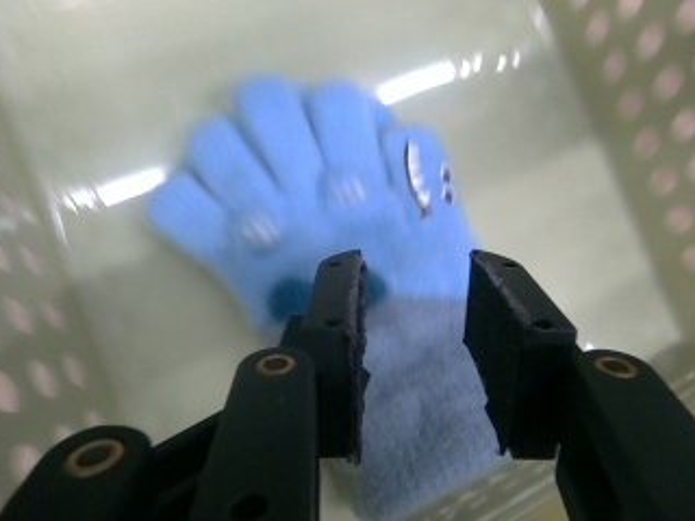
Input: the depth at pixel (513, 185)?
Output: 0.176 metres
Input: the depth at pixel (537, 166)?
Output: 0.179 metres
Input: the depth at pixel (83, 113)?
Output: 0.154 metres
Input: the depth at pixel (339, 170)?
Output: 0.146 metres
Input: the depth at pixel (352, 33)?
Output: 0.172 metres
